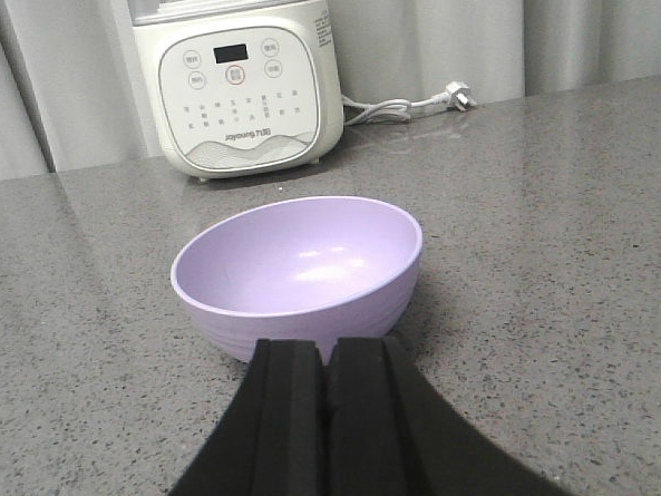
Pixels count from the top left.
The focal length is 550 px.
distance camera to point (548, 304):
31.4 cm
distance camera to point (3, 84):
68.6 cm
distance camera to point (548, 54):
73.0 cm
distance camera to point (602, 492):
20.7 cm
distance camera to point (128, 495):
23.7 cm
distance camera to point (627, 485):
20.8 cm
